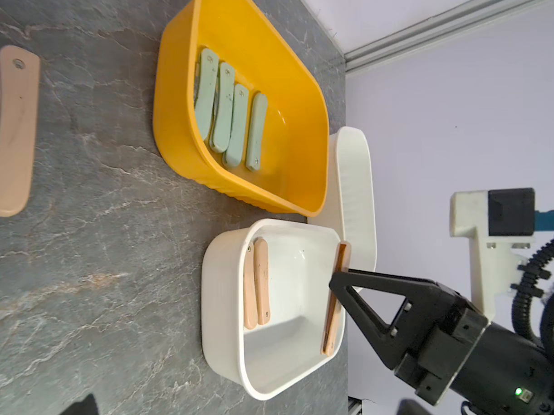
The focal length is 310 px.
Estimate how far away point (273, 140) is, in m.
0.420
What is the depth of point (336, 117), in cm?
61.8
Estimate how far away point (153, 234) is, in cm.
27.4
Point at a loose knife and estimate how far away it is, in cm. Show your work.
Location: (10, 133)
Opposite edges: (4, 216), (19, 47)
Size in the image = sqrt((19 - 4)^2 + (216 - 47)^2) = 170 px
True size ≈ 10.1 cm
Distance = focal length * true size / size in the image = 310 * 10.1 / 170 = 18.4 cm
